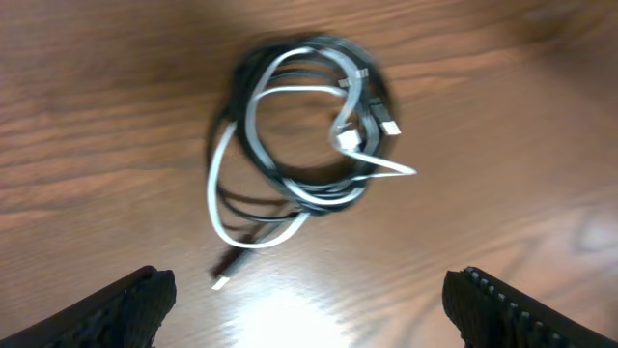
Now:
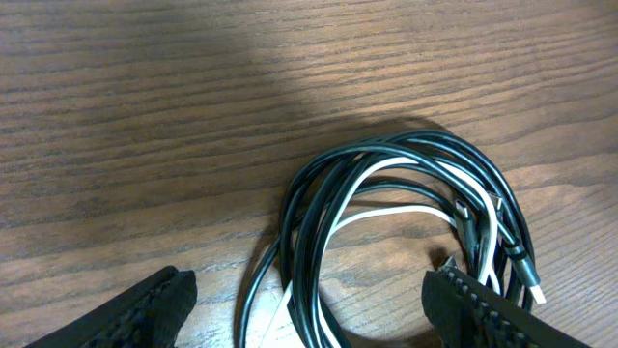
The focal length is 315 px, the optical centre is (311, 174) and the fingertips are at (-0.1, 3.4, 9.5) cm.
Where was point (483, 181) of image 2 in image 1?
[358, 62]
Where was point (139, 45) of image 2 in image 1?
out of view
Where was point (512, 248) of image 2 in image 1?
[373, 99]
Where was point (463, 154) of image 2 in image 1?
[348, 47]
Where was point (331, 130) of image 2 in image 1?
[261, 39]
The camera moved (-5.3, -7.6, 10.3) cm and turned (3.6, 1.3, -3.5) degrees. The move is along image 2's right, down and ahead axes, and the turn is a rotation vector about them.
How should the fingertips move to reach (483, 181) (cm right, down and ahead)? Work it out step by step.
In image 1: (358, 62)
Lens distortion: small
Without the rotation = (358, 62) rotated by (-3.6, -1.3, 3.5) degrees = (356, 87)
Disparity in x = 356 - 483 = -127 px
Pixels from centre = 356 - 311 = 45 px
Depth = (focal length × move right - pixels from centre × move ahead) / disparity = (315 × (-5.3) - 45 × 10.3) / (-127) = (-1669.5 - 463.5) / (-127) = -2133 / (-127) = 16.8 cm
Right of the camera = (x - centre x) × depth / focal length = (483 - 311) × 16.8 / 315 = 9.2 cm
Down from the camera = (y - centre y) × depth / focal length = (181 - 174) × 16.8 / 315 = 0.4 cm
Offset = (right, down, depth) - fingertips = (9.2, 0.4, 16.8) - (-0.1, 3.4, 9.5) = (9.3, -3.0, 7.3) cm
Between the fingers? no
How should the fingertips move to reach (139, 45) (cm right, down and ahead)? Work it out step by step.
In image 1: out of view, so can't triangulate
Depth ≈ 14.3 cm
Right of the camera = (x - centre x) × depth / focal length = (139 - 311) × 14.3 / 315 = -7.8 cm
Down from the camera = (y - centre y) × depth / focal length = (45 - 174) × 14.3 / 315 = -5.9 cm
Offset = (right, down, depth) - fingertips = (-7.8, -5.9, 14.3) - (-0.1, 3.4, 9.5) = (-7.7, -9.3, 4.8) cm
Between the fingers? no
